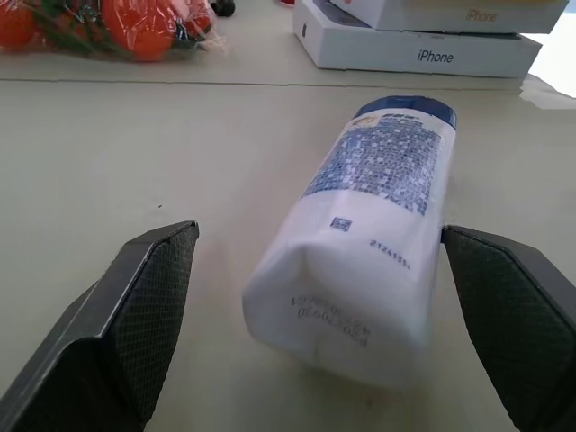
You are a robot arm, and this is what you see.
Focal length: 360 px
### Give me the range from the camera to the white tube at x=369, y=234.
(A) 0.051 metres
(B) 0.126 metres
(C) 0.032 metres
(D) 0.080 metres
D

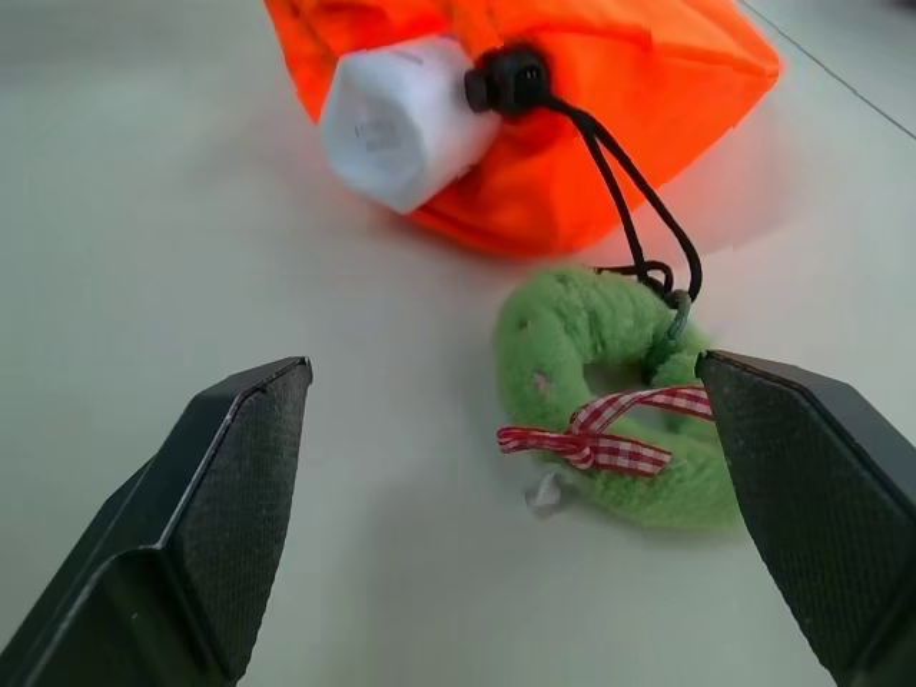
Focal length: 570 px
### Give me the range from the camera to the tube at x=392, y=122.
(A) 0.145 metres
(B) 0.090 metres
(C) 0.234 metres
A

